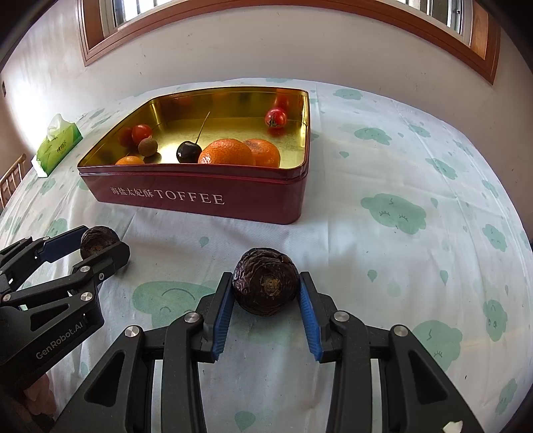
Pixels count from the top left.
Would the robot find the small brown round fruit located at (265, 281) too wide for its fingers, which open to 2 cm? Reply YES or NO. YES
If the dark cherry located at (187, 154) is the reference, is the small brown round fruit located at (265, 281) closer to the camera or farther away? closer
Up or down in the image: which way must the dark cherry move to reach the small brown round fruit located at (265, 281)? down
What is the camera-frame offset (left/right, up/down, forward/back) of the small brown round fruit located at (265, 281) relative to the mandarin located at (225, 151)? (in centimetres) A rough figure will do. right 3 cm, down 8 cm and back 2 cm
